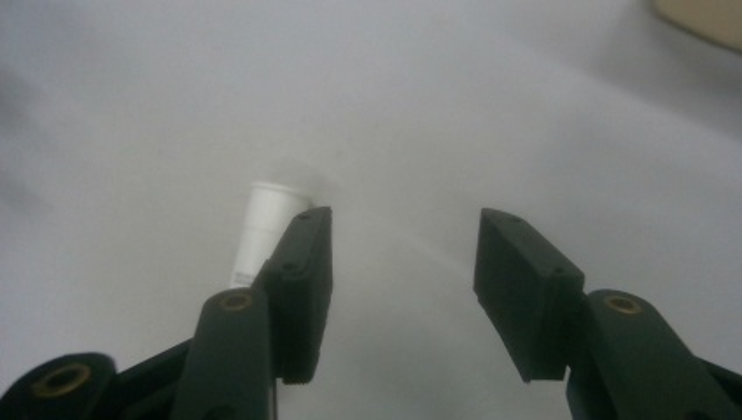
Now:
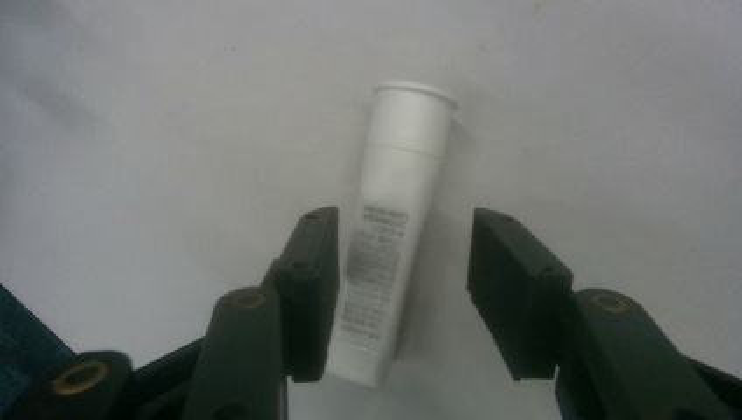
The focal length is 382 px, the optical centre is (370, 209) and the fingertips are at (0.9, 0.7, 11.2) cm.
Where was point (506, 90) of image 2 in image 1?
[354, 184]
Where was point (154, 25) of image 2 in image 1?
[102, 133]
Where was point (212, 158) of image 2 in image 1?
[137, 236]
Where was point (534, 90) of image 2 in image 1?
[374, 184]
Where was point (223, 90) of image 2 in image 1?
[149, 183]
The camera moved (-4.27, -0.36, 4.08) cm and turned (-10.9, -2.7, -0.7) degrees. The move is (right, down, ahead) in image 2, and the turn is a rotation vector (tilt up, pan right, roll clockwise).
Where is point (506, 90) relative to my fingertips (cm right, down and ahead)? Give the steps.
Same point in image 1: (354, 184)
Lens distortion: small
Corrected for the turn = (354, 184) rotated by (10.9, 2.7, 0.7) degrees = (373, 109)
Parallax in x = 373 − 506 = -133 px
Pixels from centre = 373 − 370 = 3 px
Depth = (focal length × move right − pixels from centre × move ahead) ÷ parallax = (382 × (-4.27) − 3 × 4.08) ÷ (-133) = (-1631.14 − 12.24) ÷ (-133) = -1643.38 ÷ (-133) = 12.4 cm
Right of the camera = (x − centre x) × depth ÷ focal length = (506 − 370) × 12.4 ÷ 382 = 4.4 cm
Down from the camera = (y − centre y) × depth ÷ focal length = (90 − 209) × 12.4 ÷ 382 = -3.9 cm
From the fingertips = (right, down, depth) − fingertips = (4.4, -3.9, 12.4) − (0.9, 0.7, 11.2) = (3.5, -4.6, 1.2) cm
Is that point where the fingertips would close? no
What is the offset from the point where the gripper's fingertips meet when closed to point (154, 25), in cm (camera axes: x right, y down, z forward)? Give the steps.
Same point in image 1: (102, 133)
Lens distortion: small
Corrected for the turn = (102, 133) rotated by (10.9, 2.7, 0.7) degrees = (115, 54)
Parallax in x = 115 − 154 = -39 px
Pixels from centre = 115 − 370 = -255 px
Depth = (focal length × move right − pixels from centre × move ahead) ÷ parallax = (382 × (-4.27) − (-255) × 4.08) ÷ (-39) = (-1631.14 − (-1040.4)) ÷ (-39) = -590.74 ÷ (-39) = 15.1 cm
Right of the camera = (x − centre x) × depth ÷ focal length = (154 − 370) × 15.1 ÷ 382 = -8.5 cm
Down from the camera = (y − centre y) × depth ÷ focal length = (25 − 209) × 15.1 ÷ 382 = -7.3 cm
From the fingertips = (right, down, depth) − fingertips = (-8.5, -7.3, 15.1) − (0.9, 0.7, 11.2) = (-9.4, -8.0, 3.9) cm
Is that point where the fingertips would close? no
